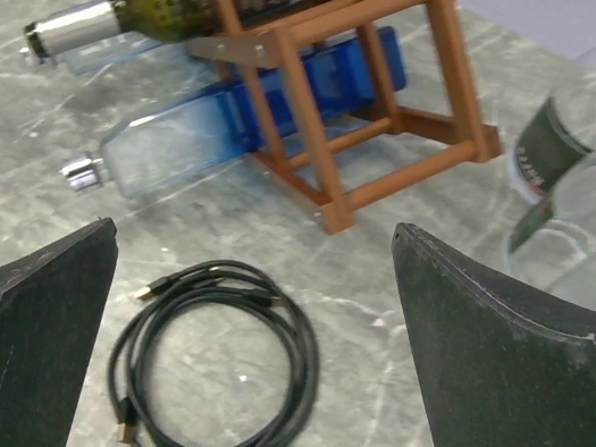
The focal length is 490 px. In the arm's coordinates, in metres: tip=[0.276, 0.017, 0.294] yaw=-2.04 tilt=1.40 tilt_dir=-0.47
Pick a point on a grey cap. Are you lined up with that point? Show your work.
Grey cap: pixel (82, 171)
Spot straight below the gripper: (273, 376)
Error right in the picture ≈ -0.155 m
Error up in the picture ≈ 0.144 m
Picture right, in the arm's axes = (cos(yaw), sin(yaw)) = (cos(-2.04), sin(-2.04)) = (-0.452, -0.892)
Picture up, in the arm's axes = (-sin(yaw), cos(yaw)) = (0.892, -0.452)
Move = error right · picture right + error up · picture up = -0.155 · (-0.452, -0.892) + 0.144 · (0.892, -0.452) = (0.199, 0.073) m
Target = tip + move = (0.276, 0.017) + (0.199, 0.073) = (0.475, 0.090) m
Distance to move = √(0.199² + 0.073²) = 0.212 m
Lined up (within 0.02 m)? 0.212 ≥ 0.02, so no
